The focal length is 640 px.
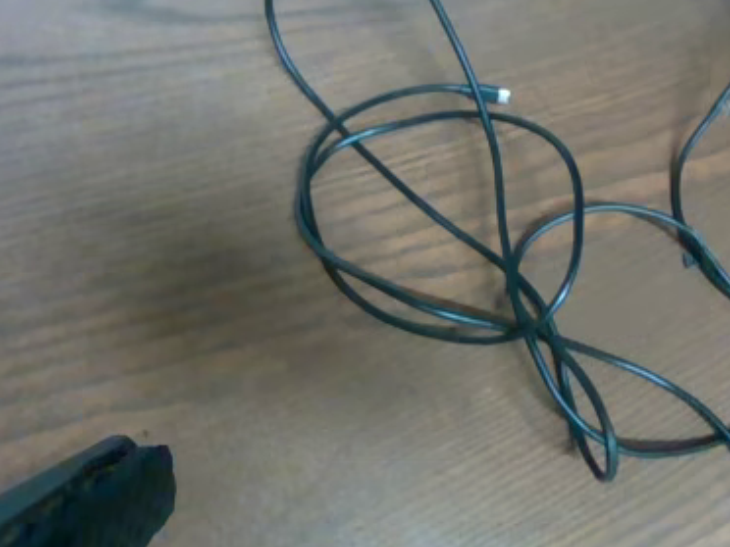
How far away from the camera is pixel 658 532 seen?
0.30 meters

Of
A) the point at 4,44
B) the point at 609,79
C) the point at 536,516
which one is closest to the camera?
the point at 536,516

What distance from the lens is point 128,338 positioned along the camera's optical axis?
12.56 inches

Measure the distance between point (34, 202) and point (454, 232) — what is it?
21.3 cm

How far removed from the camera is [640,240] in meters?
0.37

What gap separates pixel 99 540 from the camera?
0.274 feet

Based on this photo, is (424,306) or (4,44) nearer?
(424,306)

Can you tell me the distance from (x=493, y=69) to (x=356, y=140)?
11.2 cm

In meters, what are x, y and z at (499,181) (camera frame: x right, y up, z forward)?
(0.080, 0.055, 0.369)

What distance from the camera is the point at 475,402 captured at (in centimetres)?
31.8

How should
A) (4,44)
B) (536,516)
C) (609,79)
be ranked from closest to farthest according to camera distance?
(536,516)
(4,44)
(609,79)

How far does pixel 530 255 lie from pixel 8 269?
0.26m

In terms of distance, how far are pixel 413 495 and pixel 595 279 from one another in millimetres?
157

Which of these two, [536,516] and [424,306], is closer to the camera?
[536,516]

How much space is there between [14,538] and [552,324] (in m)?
0.30

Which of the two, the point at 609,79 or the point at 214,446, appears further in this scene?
the point at 609,79

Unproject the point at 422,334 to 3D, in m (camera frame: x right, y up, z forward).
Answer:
(0.031, -0.031, 0.330)

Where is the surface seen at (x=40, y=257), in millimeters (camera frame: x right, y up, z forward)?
(-153, 8, 331)

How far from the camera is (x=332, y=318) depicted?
33.1cm

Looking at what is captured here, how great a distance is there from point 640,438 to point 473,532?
0.10 metres

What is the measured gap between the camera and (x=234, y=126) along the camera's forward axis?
372 mm

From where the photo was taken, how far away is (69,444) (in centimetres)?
29.8

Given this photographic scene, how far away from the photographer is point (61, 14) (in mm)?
393
